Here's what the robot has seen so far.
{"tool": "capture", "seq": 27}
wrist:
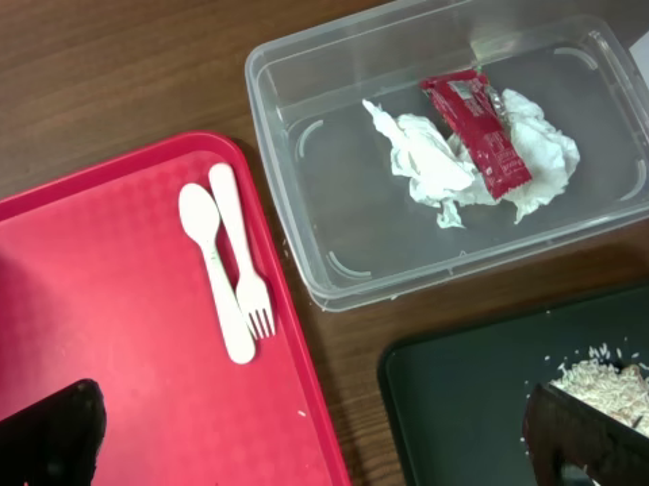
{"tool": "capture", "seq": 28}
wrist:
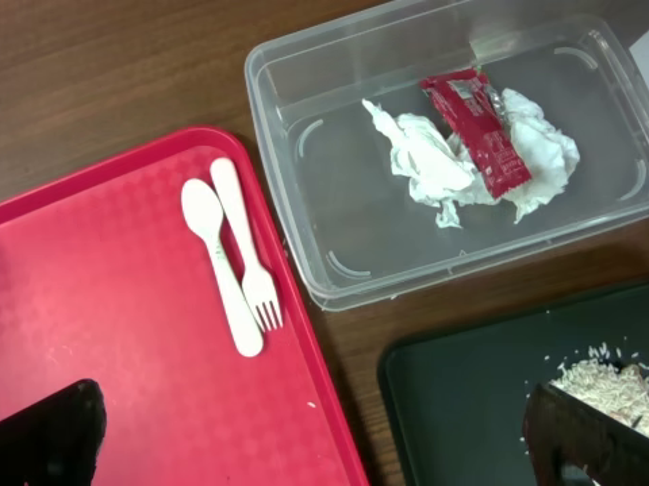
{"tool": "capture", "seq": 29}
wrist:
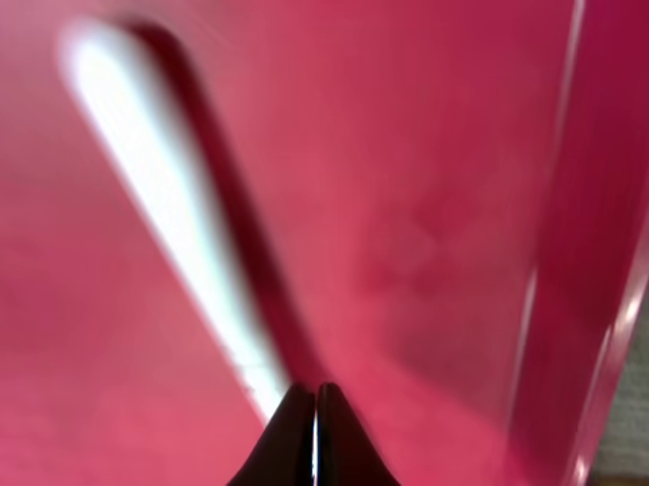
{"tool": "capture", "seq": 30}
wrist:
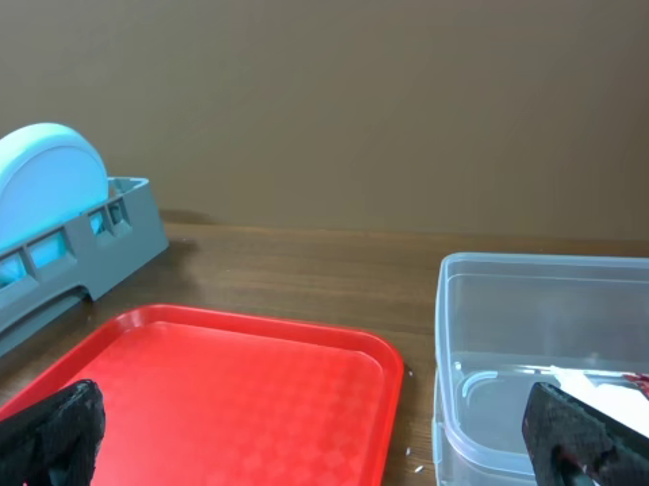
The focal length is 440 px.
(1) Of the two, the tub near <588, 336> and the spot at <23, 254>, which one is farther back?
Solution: spot at <23, 254>
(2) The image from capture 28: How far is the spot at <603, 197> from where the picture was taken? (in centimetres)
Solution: 36.6
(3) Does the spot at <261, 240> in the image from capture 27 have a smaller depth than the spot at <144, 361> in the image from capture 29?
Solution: no
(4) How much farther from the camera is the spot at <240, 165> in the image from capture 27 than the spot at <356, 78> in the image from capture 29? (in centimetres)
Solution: 29.8
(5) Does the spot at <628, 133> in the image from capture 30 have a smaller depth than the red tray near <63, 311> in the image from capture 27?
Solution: no
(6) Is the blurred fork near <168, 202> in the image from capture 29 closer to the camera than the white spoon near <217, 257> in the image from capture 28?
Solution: yes
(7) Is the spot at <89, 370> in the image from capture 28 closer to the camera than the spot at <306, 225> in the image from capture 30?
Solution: yes
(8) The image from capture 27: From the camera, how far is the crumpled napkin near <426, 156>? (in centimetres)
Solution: 34.5
